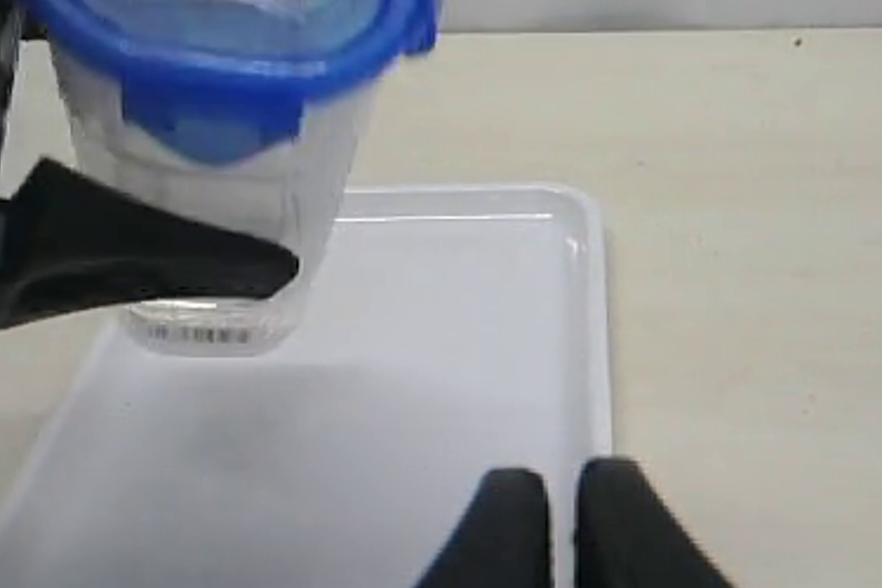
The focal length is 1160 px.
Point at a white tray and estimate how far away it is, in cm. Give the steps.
Position in the image: (217, 518)
Endpoints: (37, 443), (611, 425)
Apparent size = √((611 - 37)² + (443 - 425)²) = 574 px
Real size ≈ 19.9 cm
Depth = focal length · real size / apparent size = 1160 · 19.9 / 574 = 40.2 cm
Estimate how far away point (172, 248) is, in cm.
26.5
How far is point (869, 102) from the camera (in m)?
0.610
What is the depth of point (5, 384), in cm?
44.5
